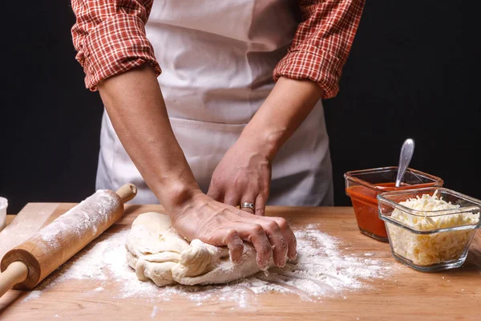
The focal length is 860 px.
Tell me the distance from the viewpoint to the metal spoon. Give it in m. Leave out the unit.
1.35
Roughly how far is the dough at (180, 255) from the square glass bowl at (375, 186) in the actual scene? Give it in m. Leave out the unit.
0.33
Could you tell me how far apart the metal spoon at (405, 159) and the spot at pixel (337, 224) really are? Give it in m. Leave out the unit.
0.15
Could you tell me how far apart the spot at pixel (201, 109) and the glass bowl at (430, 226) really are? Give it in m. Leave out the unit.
0.48
